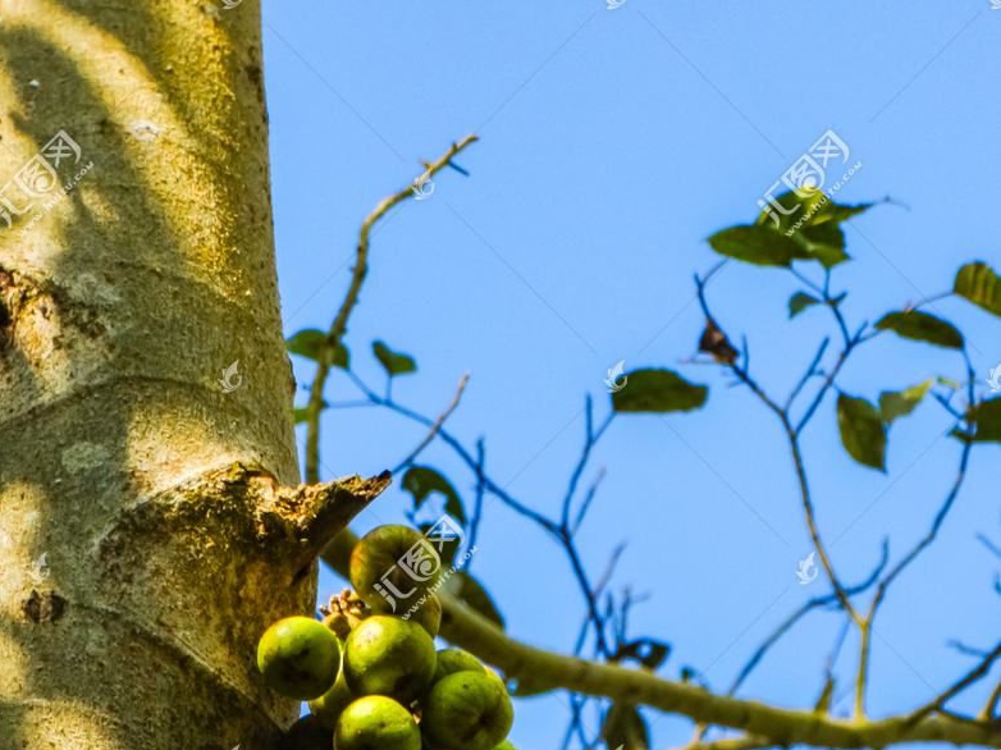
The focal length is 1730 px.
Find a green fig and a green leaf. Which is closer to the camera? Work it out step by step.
Green fig: pixel (389, 658), depth ≈ 57.5 cm
Green leaf: pixel (809, 213), depth ≈ 87.2 cm
Compare the depths: 57.5 < 87.2
Closer: green fig
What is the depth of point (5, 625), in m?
0.51
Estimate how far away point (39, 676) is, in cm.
49.7
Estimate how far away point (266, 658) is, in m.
0.53
